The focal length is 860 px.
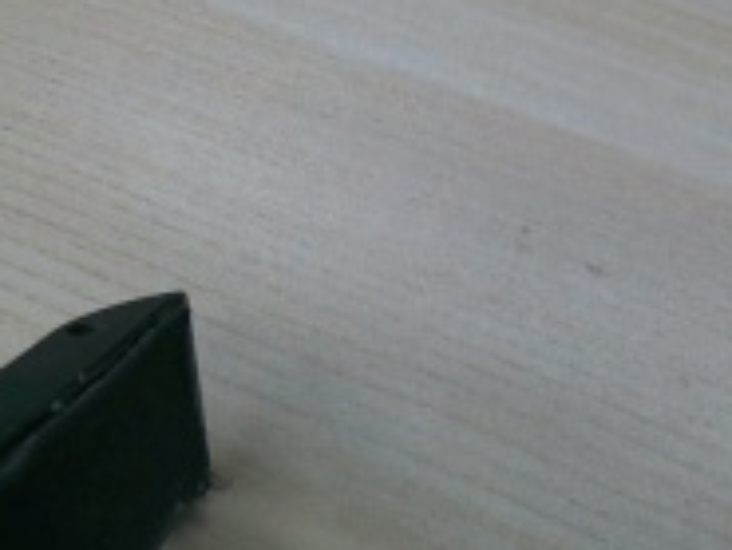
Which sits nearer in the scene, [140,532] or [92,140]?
[140,532]

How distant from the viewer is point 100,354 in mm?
76

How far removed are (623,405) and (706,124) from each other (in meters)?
0.04

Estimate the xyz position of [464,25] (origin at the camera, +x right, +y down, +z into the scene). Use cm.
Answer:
(1.5, -3.8, 12.9)

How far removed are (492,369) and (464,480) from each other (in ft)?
0.04

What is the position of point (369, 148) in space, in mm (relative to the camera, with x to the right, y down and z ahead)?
(1, -18, 122)

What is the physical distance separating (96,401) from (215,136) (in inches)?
2.43

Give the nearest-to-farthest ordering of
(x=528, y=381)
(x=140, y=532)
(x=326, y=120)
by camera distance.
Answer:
(x=140, y=532) → (x=528, y=381) → (x=326, y=120)

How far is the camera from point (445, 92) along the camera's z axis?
0.406ft

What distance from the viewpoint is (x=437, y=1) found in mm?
132

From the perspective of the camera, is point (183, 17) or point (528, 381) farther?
point (183, 17)

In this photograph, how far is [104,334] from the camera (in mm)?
80

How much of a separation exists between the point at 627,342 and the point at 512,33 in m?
0.05

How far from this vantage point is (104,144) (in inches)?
5.10

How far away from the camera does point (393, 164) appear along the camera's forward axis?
120 millimetres

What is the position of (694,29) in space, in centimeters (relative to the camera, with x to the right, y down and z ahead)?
(4.9, -3.7, 12.2)

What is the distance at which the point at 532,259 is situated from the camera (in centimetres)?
11.0

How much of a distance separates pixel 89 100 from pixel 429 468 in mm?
74

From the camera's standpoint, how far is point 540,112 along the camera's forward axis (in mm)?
119

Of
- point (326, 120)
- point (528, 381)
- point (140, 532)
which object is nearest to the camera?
point (140, 532)

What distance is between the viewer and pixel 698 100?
0.12 m

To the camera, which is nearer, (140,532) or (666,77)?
(140,532)

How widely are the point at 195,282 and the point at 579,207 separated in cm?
5.1
